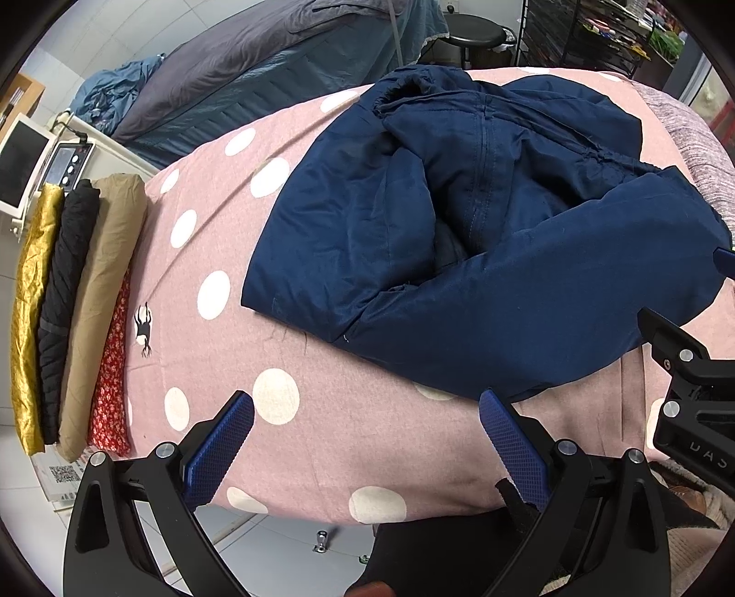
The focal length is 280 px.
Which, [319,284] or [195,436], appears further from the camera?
[319,284]

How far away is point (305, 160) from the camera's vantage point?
0.309 meters

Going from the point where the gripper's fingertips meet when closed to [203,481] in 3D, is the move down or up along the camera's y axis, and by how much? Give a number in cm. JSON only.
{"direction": "down", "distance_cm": 1.9}

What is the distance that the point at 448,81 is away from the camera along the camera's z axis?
0.220 m

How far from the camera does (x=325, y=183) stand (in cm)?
28.9

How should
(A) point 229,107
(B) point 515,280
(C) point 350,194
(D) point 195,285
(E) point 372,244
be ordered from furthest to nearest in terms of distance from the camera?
(A) point 229,107
(D) point 195,285
(C) point 350,194
(E) point 372,244
(B) point 515,280

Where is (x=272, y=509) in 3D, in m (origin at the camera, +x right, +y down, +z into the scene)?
(-0.127, 0.270, 0.295)

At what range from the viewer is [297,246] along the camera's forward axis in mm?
277

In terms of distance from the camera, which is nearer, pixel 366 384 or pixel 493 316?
pixel 493 316

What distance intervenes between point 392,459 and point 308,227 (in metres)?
0.266

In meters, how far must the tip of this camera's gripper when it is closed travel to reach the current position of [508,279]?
0.106

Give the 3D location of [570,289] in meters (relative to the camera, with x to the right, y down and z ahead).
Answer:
(0.128, -0.013, 0.144)

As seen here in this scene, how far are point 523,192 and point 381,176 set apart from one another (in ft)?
0.498

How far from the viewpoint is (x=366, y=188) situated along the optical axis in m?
0.287

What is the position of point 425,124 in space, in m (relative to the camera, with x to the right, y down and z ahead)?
(0.056, -0.174, 0.220)

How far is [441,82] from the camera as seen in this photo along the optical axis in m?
0.214

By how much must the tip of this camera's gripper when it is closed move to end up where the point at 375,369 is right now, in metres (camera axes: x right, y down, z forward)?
(0.010, 0.031, 0.171)

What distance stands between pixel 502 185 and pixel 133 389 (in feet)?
2.136

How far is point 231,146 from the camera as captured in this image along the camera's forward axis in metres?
0.424

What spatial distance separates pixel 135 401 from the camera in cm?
38.2

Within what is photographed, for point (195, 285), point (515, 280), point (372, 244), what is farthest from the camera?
point (195, 285)

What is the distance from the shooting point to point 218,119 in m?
0.873

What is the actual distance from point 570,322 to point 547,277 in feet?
0.121

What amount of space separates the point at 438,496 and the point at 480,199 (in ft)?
1.022

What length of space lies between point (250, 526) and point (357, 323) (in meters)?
1.118

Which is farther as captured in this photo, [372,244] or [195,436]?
[372,244]

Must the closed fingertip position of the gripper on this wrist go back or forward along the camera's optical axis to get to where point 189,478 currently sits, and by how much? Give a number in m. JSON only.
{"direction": "back", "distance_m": 0.073}
